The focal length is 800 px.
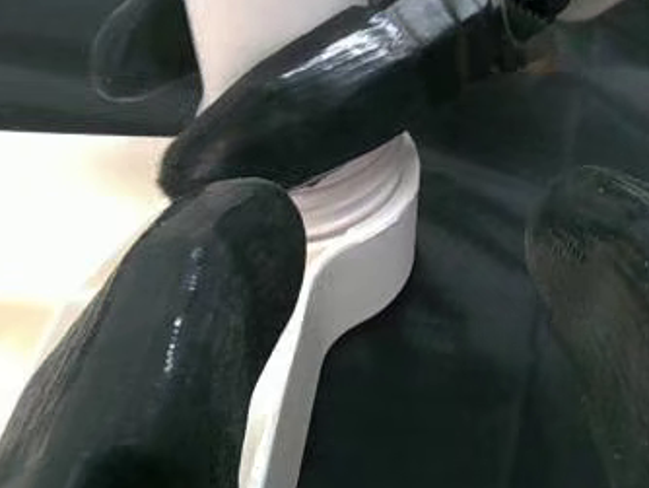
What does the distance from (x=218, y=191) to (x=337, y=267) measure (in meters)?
0.099

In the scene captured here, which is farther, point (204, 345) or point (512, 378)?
point (512, 378)

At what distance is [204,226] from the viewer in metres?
0.081

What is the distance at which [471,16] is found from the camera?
14.1 cm

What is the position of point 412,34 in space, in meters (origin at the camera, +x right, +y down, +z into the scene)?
(0.016, -0.039, 0.142)

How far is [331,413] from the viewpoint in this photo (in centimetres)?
20.5

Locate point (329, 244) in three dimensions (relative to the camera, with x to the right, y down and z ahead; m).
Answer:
(0.001, 0.000, 0.186)

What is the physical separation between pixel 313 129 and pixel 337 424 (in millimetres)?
89

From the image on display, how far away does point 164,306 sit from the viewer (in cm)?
6.8

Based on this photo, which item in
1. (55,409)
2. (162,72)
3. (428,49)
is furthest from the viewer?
(162,72)

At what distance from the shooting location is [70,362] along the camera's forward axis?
0.065 m

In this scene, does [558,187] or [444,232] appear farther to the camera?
[444,232]

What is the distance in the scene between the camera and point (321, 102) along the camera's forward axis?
0.460ft

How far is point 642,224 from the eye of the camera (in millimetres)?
75

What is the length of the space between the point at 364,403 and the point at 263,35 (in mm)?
100

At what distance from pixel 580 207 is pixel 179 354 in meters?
0.047

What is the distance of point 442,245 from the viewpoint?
23.6 cm

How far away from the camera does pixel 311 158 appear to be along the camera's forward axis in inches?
5.78

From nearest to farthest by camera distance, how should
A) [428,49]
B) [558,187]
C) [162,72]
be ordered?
[558,187]
[428,49]
[162,72]

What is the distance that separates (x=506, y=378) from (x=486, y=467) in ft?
0.081

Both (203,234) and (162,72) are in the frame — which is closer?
(203,234)

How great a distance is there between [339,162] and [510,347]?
0.289 ft

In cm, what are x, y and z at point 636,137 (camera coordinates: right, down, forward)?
(10.7, -3.6, 26.4)
